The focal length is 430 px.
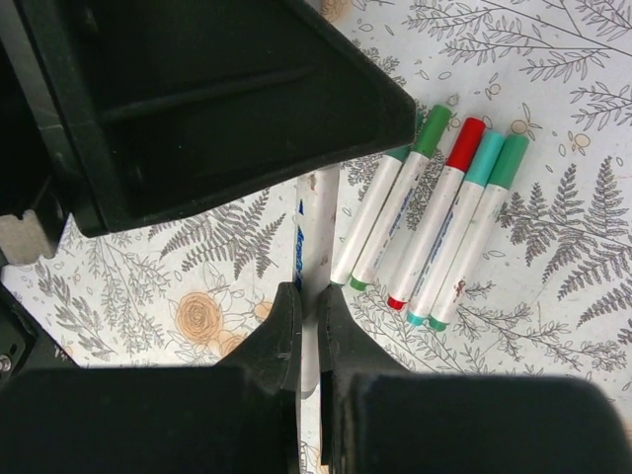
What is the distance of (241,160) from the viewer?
0.106 meters

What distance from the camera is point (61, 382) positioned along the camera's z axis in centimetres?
3.4

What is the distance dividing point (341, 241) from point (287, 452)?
8.86 inches

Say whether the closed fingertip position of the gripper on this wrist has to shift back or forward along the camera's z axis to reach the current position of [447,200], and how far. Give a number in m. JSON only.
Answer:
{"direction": "forward", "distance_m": 0.105}

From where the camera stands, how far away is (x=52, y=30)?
0.072m

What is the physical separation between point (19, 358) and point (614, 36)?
1.630ft

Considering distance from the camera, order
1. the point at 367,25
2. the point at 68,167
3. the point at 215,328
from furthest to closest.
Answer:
the point at 215,328 > the point at 367,25 > the point at 68,167

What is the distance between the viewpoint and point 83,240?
13.87 inches

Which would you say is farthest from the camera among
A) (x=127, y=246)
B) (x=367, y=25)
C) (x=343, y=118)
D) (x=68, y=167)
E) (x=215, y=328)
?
(x=127, y=246)

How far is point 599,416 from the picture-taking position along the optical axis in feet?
0.107

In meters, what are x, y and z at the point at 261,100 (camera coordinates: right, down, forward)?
(-0.013, -0.032, 0.101)

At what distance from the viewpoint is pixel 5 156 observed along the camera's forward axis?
7.9 centimetres

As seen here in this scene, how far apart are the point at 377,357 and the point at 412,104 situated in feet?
0.232

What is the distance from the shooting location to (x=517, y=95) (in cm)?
24.6

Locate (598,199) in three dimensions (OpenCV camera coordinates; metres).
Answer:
(0.157, -0.021, 0.236)

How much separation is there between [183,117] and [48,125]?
0.027 metres

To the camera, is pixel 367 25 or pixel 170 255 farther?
pixel 170 255

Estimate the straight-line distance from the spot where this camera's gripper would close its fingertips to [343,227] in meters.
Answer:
0.137

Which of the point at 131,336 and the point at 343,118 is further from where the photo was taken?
the point at 131,336

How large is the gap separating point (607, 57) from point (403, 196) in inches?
5.19

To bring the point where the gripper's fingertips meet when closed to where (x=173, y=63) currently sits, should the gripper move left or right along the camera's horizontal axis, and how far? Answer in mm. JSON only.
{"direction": "left", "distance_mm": 30}

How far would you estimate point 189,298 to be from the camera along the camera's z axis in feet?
1.059

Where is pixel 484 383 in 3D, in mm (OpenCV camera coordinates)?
(14, 12, 34)

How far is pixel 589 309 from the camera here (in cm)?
23.9

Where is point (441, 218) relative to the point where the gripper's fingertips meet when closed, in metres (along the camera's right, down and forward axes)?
(0.076, -0.031, 0.107)

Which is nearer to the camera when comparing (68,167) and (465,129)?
(68,167)

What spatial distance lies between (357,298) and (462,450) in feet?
0.830
